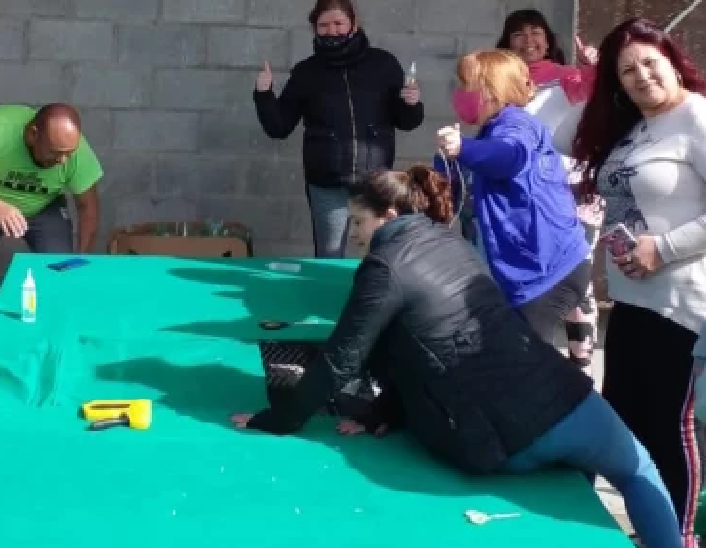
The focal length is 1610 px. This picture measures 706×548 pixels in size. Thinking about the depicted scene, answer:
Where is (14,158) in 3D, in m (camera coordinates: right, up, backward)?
(-1.18, 0.41, -5.60)

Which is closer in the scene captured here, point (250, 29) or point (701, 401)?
point (701, 401)

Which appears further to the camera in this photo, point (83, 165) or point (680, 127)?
point (83, 165)

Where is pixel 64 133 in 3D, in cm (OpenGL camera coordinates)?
(-97, 48, -541)

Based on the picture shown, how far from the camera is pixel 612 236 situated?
3.78m

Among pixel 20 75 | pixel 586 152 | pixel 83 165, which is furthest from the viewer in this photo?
pixel 20 75

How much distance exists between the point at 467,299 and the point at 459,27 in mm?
4188

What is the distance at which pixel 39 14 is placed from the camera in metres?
7.13

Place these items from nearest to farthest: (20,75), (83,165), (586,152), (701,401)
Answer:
(701,401)
(586,152)
(83,165)
(20,75)

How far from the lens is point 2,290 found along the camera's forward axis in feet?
15.9

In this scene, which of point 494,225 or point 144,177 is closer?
point 494,225

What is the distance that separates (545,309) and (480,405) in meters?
1.15

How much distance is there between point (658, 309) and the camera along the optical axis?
378 centimetres

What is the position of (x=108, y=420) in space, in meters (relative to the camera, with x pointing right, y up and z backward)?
(-0.54, -0.32, -3.53)

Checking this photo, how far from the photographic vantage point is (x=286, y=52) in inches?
286

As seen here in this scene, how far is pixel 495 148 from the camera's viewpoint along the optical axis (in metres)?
4.35

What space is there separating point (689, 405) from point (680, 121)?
661 millimetres

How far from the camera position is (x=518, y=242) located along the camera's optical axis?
171 inches

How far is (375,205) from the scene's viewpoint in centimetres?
360

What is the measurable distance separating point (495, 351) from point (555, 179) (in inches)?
49.5

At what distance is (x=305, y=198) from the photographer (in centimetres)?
734

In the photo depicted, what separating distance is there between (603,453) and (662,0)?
437cm

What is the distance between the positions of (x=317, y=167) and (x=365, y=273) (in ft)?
10.3
